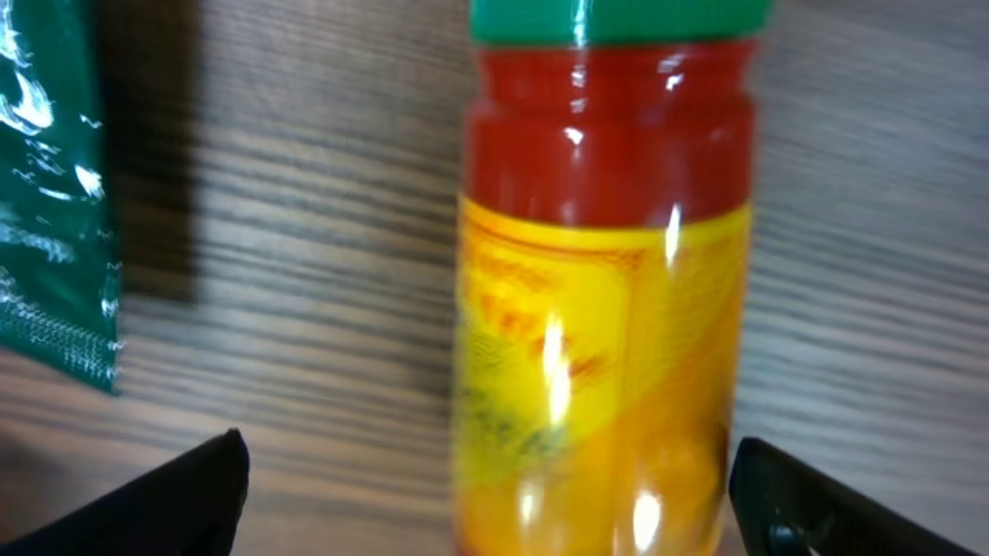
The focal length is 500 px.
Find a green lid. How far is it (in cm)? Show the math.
Pixel: (510, 22)
Opposite edges: (472, 23), (764, 23)
Size in the image = 764 - 472 = 292 px
Real size ≈ 5.3 cm
Depth = focal length × real size / size in the image = 500 × 5.3 / 292 = 9.1 cm
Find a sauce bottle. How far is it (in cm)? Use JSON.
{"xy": [606, 213], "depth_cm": 8.3}
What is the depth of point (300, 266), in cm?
12.7
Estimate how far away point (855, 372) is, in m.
0.14
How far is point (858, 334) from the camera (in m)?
0.13
